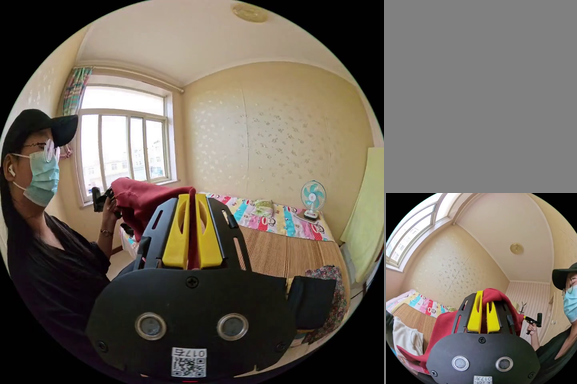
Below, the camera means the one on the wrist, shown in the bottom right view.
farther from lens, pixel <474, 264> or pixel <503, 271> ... pixel <503, 271>
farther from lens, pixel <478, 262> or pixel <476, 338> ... pixel <478, 262>
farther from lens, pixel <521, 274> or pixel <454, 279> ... pixel <521, 274>
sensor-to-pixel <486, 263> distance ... 8 feet
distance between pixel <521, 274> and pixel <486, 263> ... 6 feet
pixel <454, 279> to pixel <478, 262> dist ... 3 feet
